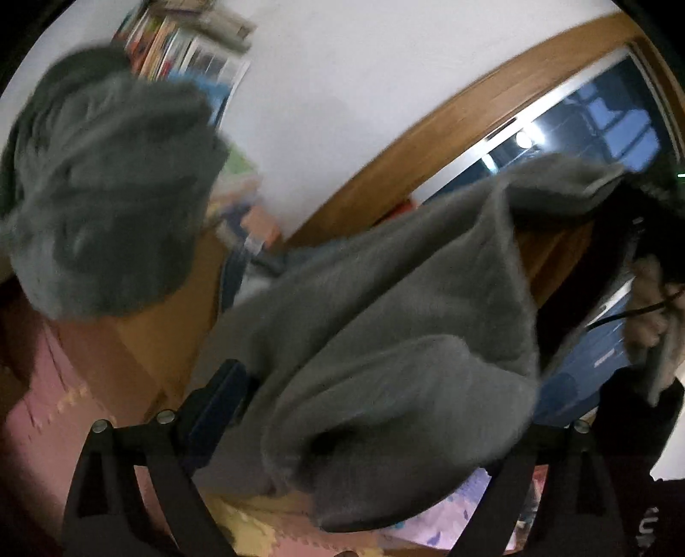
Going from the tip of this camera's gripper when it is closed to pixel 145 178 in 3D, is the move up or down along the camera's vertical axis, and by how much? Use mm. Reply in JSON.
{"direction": "up", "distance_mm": 147}

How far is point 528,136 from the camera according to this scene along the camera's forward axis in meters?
0.483

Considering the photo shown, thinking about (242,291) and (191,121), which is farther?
(242,291)

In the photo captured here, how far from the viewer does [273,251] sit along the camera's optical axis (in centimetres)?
52.2

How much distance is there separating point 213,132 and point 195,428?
34.4 centimetres

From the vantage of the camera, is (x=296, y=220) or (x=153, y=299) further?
(x=296, y=220)

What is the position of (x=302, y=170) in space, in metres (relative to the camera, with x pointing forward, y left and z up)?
(0.522, 0.081, 0.253)

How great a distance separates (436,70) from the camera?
36.6 centimetres

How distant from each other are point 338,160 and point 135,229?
0.411 m

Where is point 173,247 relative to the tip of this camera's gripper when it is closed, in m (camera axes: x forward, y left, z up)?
(0.139, 0.202, 0.085)

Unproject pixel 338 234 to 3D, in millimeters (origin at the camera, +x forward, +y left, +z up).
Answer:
(563, 5, 117)

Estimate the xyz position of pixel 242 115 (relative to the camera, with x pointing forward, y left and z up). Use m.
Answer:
(0.480, 0.225, 0.396)

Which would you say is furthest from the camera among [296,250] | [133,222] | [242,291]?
[296,250]

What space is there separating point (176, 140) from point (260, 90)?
1.185 ft

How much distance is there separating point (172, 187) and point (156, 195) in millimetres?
23

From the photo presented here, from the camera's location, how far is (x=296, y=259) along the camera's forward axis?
0.505 metres

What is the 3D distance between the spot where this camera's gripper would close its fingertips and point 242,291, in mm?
276

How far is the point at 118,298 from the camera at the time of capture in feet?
0.715

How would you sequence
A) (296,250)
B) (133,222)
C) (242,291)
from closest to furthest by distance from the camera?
(133,222) → (242,291) → (296,250)

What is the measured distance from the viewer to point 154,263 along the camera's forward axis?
25.0 centimetres

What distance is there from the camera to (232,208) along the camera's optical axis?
469 millimetres

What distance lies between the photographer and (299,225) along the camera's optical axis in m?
0.576

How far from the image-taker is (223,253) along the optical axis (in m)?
0.391

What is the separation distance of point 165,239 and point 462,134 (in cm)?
52.6

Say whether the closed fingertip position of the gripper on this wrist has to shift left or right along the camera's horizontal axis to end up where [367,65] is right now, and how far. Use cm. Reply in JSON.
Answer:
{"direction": "right", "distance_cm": 5.5}

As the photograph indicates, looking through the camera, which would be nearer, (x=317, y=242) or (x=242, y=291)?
(x=242, y=291)

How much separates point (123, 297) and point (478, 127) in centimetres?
63.3
